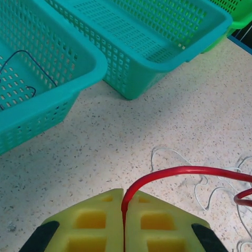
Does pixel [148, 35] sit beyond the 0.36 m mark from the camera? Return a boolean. true
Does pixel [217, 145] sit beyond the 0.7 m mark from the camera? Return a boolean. false
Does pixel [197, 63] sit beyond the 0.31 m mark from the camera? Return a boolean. true
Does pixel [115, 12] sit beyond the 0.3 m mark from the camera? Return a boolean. true
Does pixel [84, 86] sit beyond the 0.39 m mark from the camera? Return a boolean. false
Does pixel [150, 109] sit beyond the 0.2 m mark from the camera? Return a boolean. true
